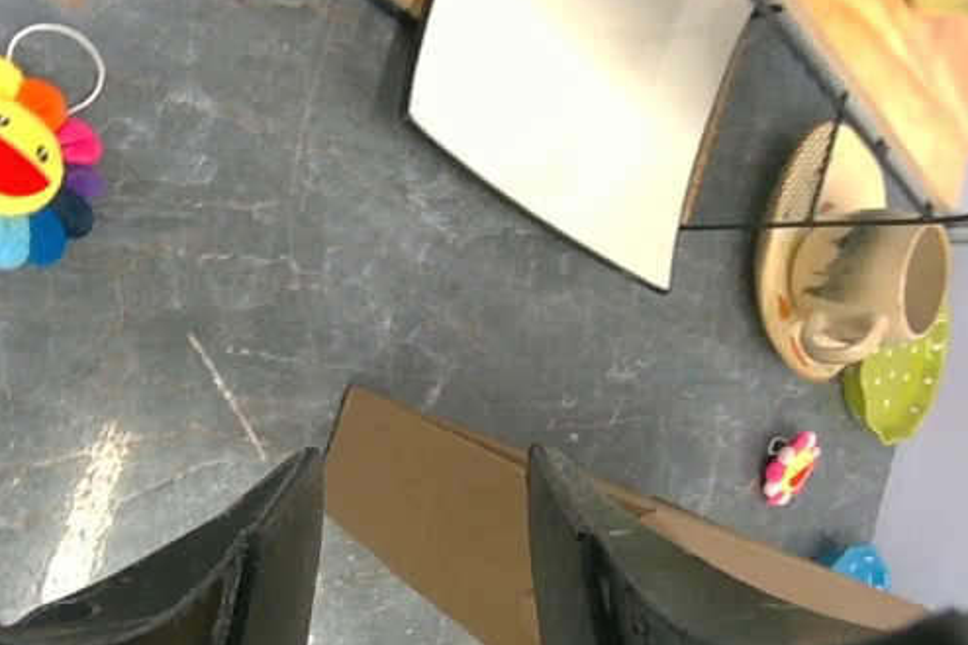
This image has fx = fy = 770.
Operator: If the mug at pixel (x=867, y=281) gets towed away from the middle of the image, which side goes first, left or right?
Robot: right
Operator: Measured horizontally, which side edge of the photo is a shorter distance from the flower toy at pixel (x=794, y=457): right or left?
Robot: right
Operator: With image rows numbered from the top starting at zero, is the row number of the flower toy at pixel (x=794, y=457) smaller than that of the mug at pixel (x=867, y=281)?
Robot: no
